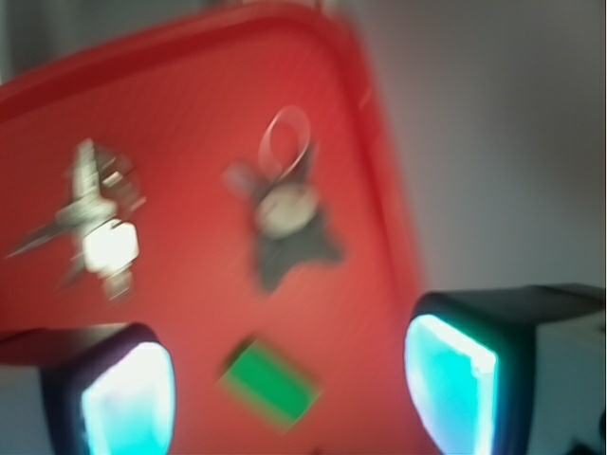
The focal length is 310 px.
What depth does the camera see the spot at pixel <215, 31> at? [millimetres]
190 mm
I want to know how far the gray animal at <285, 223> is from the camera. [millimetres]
174 mm
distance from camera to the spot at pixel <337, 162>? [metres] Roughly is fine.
0.21 m
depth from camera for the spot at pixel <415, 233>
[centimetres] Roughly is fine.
22 cm
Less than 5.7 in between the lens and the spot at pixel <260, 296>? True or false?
false
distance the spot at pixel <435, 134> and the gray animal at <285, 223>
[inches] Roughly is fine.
5 in
